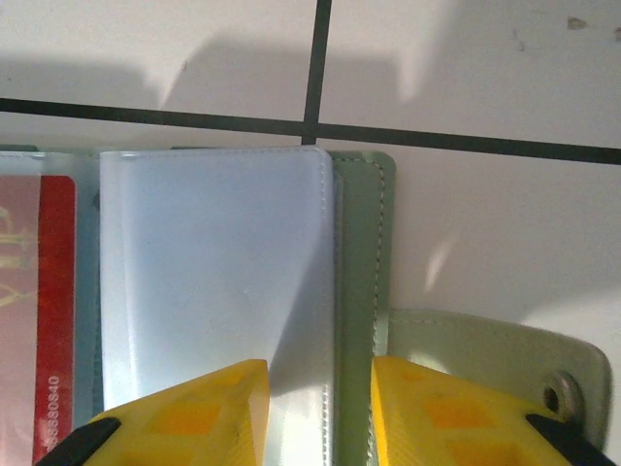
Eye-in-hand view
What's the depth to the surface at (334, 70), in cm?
around 10.1 cm
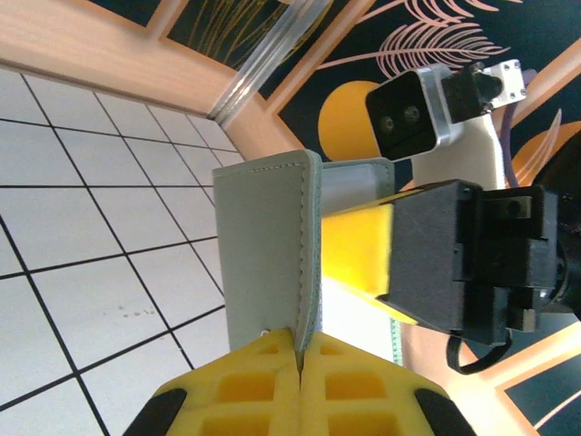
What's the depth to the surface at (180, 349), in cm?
around 36.9 cm
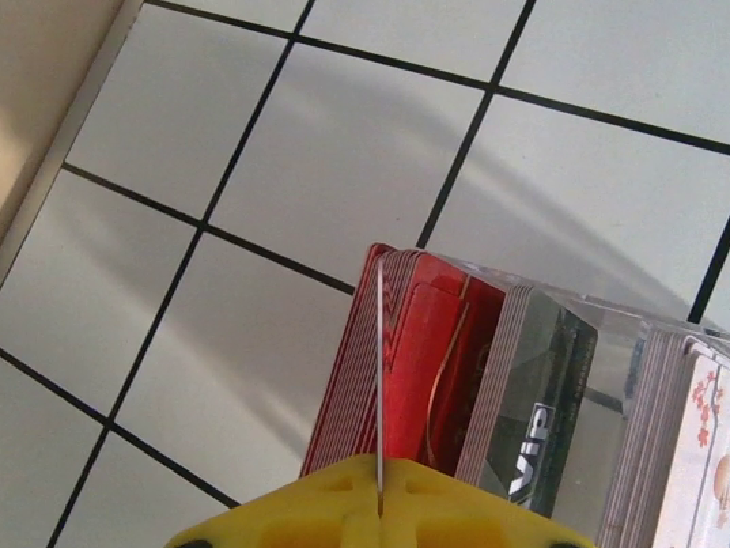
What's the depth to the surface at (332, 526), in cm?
around 7.0 cm
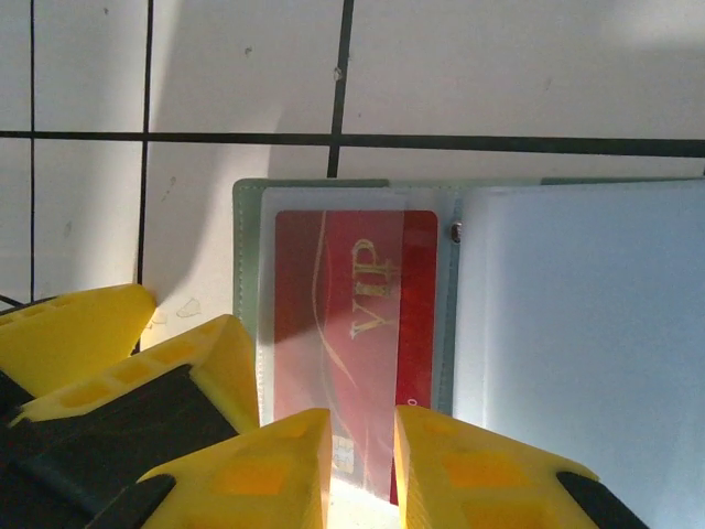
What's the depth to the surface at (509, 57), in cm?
around 11.4 cm
